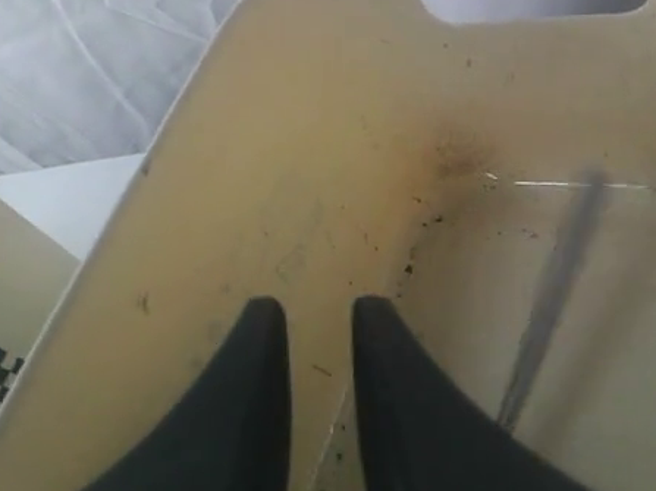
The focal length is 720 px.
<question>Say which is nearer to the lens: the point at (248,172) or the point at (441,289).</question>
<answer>The point at (248,172).</answer>
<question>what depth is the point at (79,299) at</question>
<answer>Around 199 mm.</answer>
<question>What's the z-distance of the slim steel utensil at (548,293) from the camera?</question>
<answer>Around 306 mm.</answer>
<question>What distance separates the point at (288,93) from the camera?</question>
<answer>Around 270 mm.</answer>
